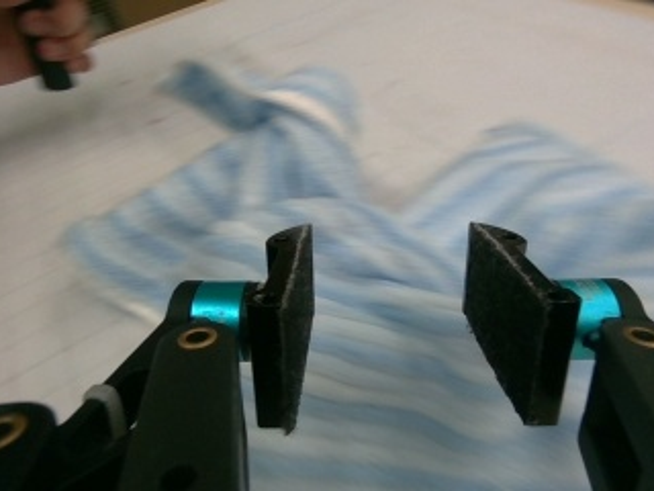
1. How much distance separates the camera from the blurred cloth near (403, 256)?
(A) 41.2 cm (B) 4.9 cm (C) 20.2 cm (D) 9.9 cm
(C) 20.2 cm
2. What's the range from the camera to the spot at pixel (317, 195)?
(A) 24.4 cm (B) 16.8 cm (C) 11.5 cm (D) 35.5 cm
(A) 24.4 cm
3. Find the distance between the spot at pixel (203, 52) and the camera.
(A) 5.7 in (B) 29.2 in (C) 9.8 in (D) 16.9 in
(D) 16.9 in
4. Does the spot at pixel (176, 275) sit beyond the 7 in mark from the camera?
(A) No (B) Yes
(B) Yes
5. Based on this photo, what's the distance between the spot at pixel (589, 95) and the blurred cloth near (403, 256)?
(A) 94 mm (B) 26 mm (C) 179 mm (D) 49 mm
(C) 179 mm
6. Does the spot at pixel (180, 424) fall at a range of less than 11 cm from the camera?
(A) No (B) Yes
(B) Yes
